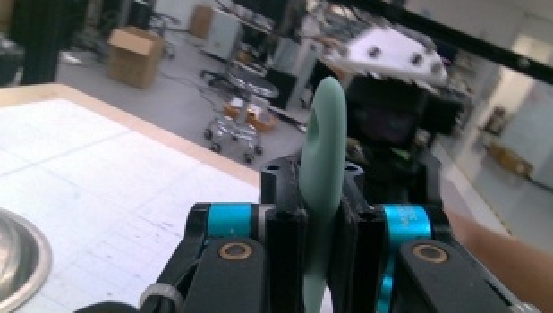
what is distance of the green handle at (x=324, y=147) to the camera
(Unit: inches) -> It's about 3.4 in away.
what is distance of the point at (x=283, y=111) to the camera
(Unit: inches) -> It's about 142.7 in away.
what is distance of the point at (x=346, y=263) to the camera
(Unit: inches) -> It's about 3.3 in away.
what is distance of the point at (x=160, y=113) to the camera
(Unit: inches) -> It's about 105.1 in away.
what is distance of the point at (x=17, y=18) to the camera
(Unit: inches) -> It's about 107.3 in away.
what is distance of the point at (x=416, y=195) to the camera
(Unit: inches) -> It's about 8.1 in away.
